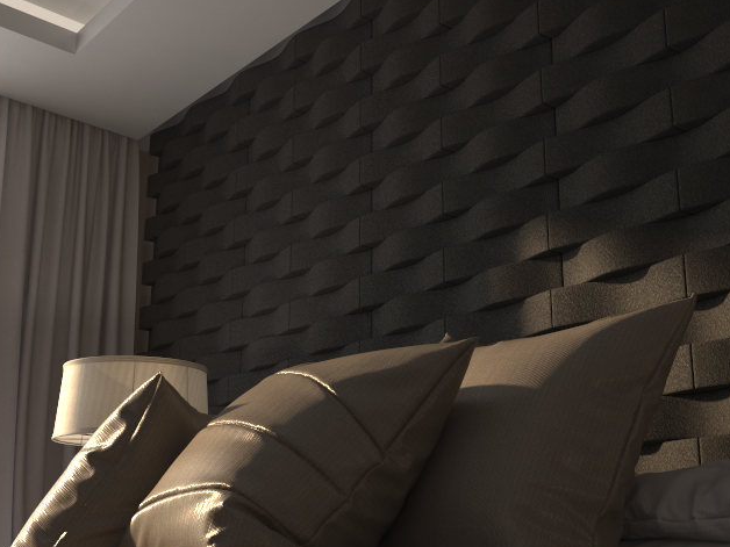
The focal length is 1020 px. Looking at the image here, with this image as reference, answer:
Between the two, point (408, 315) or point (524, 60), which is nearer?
point (524, 60)

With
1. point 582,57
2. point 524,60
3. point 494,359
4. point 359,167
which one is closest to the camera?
point 494,359

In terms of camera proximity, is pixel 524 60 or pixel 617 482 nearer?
pixel 617 482

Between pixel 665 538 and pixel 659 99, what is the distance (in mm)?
1079

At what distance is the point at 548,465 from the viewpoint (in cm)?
156

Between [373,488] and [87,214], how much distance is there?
3214 millimetres

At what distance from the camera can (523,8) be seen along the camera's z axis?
279cm

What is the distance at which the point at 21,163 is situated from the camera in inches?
170

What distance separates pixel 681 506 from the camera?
1.61m

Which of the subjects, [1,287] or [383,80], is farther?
[1,287]

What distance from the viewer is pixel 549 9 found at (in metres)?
2.67

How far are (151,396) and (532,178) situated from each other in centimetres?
121

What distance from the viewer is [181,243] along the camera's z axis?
4.30 meters

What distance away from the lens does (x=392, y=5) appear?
327 cm

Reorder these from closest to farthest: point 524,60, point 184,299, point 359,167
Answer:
1. point 524,60
2. point 359,167
3. point 184,299

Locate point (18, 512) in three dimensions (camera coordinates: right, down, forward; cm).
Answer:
(-130, 90, 396)

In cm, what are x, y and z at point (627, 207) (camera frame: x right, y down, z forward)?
(62, -16, 239)

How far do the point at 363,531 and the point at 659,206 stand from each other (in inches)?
43.5

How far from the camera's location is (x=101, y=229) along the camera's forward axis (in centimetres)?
454

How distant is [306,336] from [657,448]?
4.92ft

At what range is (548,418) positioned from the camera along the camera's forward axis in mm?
1598

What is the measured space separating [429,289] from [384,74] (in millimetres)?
775

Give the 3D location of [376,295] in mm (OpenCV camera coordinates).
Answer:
(35, 67, 3110)
